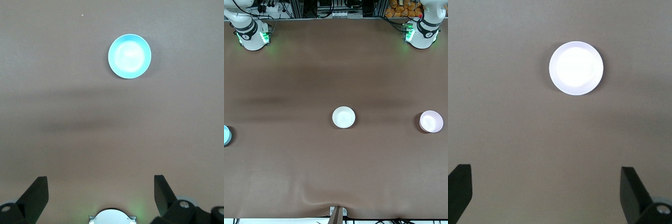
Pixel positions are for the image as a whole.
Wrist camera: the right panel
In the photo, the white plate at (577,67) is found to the right of the gripper.
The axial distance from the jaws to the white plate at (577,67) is 17 inches.
